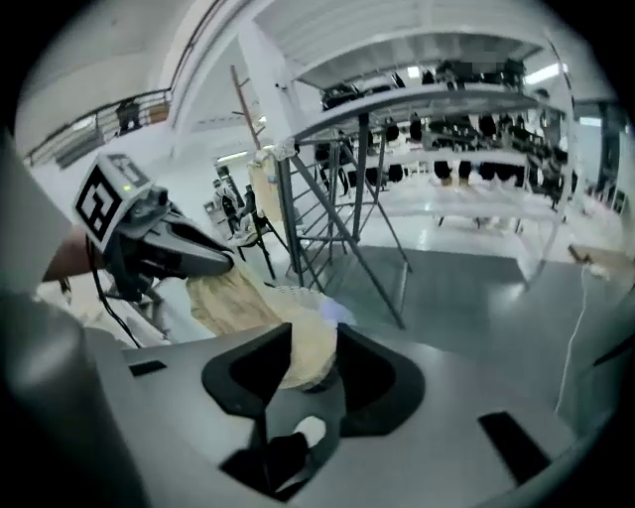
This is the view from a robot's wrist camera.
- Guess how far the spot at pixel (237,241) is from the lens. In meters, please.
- approximately 1.212 meters
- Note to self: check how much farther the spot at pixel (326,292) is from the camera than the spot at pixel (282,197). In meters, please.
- approximately 0.554 meters
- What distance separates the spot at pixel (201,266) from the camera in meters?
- approximately 0.142 meters
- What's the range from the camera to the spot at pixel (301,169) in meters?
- approximately 0.411 meters
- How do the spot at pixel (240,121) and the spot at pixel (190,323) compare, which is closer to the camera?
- the spot at pixel (190,323)
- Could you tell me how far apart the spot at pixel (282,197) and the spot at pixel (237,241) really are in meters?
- approximately 0.904 meters
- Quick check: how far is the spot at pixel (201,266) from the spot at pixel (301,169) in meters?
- approximately 0.382 meters
